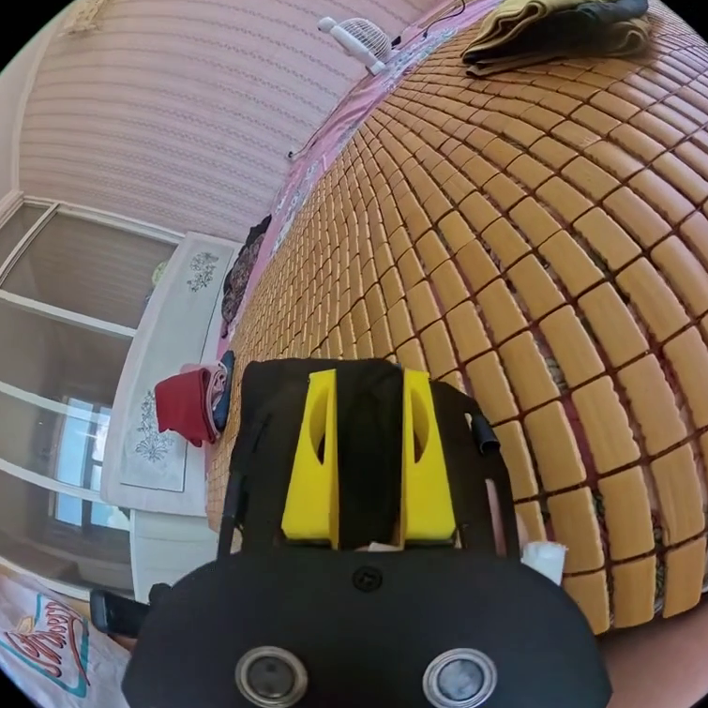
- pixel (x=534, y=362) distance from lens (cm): 9.9
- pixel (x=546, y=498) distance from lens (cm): 7.7
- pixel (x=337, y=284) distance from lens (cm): 30.0
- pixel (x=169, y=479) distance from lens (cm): 89.5
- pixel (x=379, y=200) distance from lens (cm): 26.8
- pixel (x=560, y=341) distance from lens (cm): 9.1
